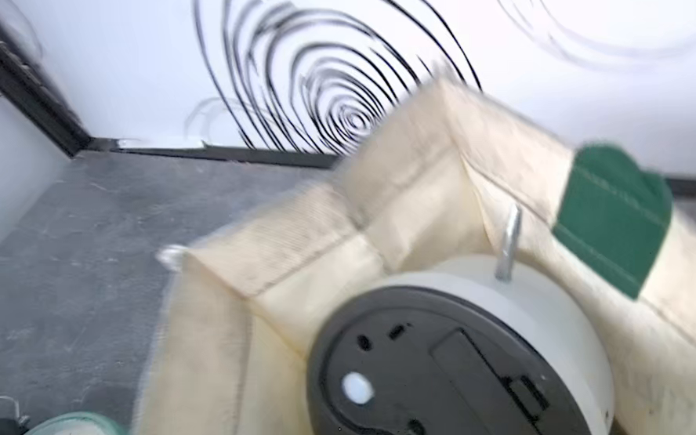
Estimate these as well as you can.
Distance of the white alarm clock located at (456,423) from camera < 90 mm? No.
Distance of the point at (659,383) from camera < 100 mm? No.
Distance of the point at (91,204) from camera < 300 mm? No.
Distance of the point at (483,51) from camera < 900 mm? Yes.
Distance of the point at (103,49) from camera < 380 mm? No.
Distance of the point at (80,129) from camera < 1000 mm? Yes.
